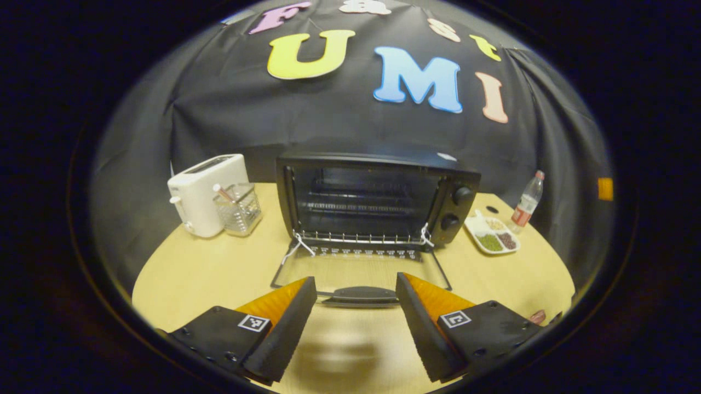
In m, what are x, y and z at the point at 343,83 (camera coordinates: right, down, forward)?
(-0.024, -0.434, 0.448)

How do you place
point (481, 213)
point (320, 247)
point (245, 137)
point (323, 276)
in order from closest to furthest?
point (323, 276), point (320, 247), point (481, 213), point (245, 137)

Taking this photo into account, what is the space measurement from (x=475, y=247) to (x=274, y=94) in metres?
0.777

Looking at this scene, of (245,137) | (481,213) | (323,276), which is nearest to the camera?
(323,276)

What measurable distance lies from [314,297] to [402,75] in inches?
26.97

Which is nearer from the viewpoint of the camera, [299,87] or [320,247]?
[320,247]

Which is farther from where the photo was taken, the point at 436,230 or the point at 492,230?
the point at 492,230

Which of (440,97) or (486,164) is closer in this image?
(440,97)

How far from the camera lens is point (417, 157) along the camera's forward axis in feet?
0.918

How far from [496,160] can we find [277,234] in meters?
0.921

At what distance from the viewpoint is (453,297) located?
0.282 ft

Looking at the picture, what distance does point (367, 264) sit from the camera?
0.304 meters

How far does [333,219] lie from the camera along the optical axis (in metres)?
0.377

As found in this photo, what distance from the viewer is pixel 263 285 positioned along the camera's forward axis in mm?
240

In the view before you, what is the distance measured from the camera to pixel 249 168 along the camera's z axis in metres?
0.579

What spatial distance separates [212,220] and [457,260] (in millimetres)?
548

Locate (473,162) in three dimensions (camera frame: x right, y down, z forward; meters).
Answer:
(0.522, -0.186, 0.593)

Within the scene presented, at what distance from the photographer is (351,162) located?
244 millimetres

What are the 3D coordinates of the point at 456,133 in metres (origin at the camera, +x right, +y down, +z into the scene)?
(0.404, -0.292, 0.531)

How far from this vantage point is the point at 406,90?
1.498ft

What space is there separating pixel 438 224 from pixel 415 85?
52.7 cm

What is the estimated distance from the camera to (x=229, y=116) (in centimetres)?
45.7

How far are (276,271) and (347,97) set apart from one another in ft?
1.897
